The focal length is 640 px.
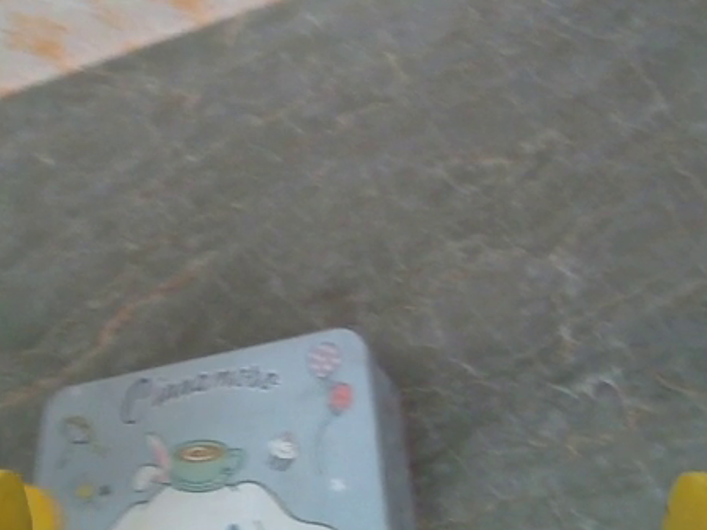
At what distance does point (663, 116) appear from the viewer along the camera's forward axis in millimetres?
381

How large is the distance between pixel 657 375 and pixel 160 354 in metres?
0.291

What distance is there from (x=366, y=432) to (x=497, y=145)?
21.8cm

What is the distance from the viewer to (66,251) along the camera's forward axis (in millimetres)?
479

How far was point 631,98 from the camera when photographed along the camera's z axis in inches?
15.49

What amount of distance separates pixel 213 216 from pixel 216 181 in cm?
3.0

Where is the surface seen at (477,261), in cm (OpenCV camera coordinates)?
(7.3, -0.2, 37.5)

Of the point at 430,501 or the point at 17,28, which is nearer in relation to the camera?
the point at 430,501

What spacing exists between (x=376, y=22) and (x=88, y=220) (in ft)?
0.883

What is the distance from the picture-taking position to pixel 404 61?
46.3 centimetres

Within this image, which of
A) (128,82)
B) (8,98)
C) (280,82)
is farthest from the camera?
(8,98)

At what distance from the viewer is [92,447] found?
12.11 inches

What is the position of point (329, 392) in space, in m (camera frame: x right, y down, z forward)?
(-0.011, 0.057, 0.284)

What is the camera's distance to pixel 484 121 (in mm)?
418

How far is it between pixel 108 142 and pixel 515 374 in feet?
1.229

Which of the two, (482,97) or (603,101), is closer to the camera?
(603,101)

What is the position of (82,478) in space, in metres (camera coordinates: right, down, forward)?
(-0.129, 0.102, 0.302)

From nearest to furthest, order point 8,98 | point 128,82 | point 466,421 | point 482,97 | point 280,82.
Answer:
point 466,421 < point 482,97 < point 280,82 < point 128,82 < point 8,98

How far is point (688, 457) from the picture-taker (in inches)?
11.75

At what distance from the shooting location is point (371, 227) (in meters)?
0.407

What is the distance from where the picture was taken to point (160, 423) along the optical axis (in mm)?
302

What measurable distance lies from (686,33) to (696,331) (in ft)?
0.661
